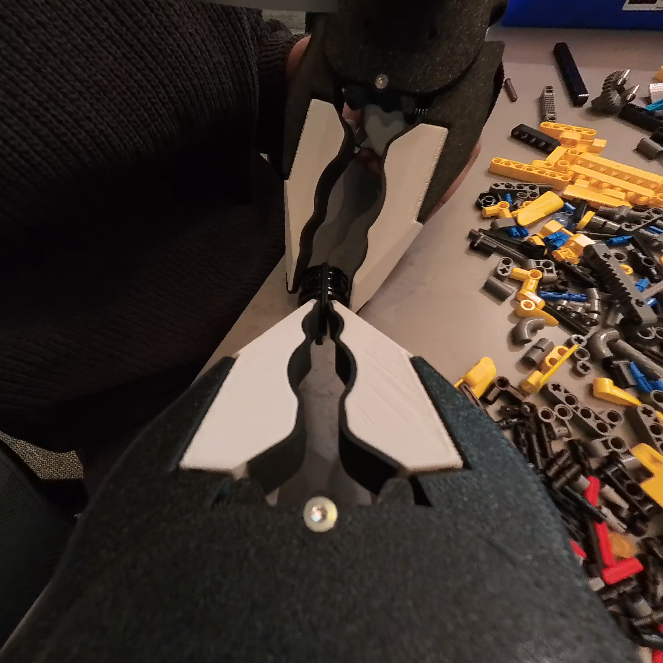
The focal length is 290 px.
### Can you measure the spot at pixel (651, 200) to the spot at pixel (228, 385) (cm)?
29.0

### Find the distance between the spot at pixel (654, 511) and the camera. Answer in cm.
12.3

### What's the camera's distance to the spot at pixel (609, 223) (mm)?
189

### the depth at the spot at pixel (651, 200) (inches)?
7.8

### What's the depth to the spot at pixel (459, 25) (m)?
0.120

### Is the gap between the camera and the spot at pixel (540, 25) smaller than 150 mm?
no

